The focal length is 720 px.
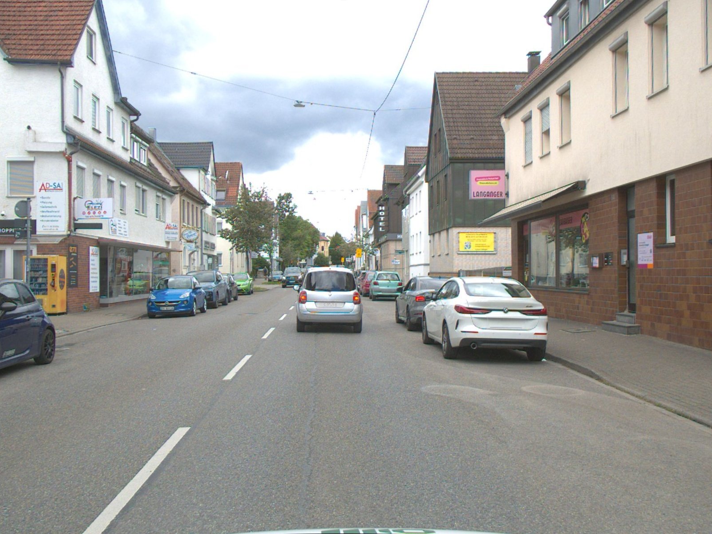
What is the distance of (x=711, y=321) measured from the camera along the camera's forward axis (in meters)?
12.7

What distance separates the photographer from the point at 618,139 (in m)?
16.2

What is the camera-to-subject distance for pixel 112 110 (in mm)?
30960

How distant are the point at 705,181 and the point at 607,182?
414cm

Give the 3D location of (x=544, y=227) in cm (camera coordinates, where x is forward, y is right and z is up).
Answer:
(2256, 590, 117)

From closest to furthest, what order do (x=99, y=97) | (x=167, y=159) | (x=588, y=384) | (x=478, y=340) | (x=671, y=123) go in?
1. (x=588, y=384)
2. (x=478, y=340)
3. (x=671, y=123)
4. (x=99, y=97)
5. (x=167, y=159)

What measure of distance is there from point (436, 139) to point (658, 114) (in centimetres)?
2886

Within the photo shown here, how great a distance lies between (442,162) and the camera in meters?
40.2

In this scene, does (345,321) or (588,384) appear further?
(345,321)

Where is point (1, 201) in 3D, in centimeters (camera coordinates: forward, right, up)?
(2519, -1257, 222)

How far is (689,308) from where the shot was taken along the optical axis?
1341 cm

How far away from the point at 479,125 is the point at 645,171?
24.7m

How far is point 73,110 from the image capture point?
25.9m

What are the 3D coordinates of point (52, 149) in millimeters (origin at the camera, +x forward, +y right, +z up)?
(25108, -10704, 3961)

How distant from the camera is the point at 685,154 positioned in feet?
43.6

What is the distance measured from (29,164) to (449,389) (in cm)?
2097

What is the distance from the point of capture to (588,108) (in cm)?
1807

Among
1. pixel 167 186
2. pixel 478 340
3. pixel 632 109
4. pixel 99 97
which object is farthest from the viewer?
pixel 167 186

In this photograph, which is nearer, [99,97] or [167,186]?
[99,97]

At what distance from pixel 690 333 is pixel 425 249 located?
35159 millimetres

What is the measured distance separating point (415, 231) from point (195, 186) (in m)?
16.8

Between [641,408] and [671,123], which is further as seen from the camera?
[671,123]

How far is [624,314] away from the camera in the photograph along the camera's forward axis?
645 inches
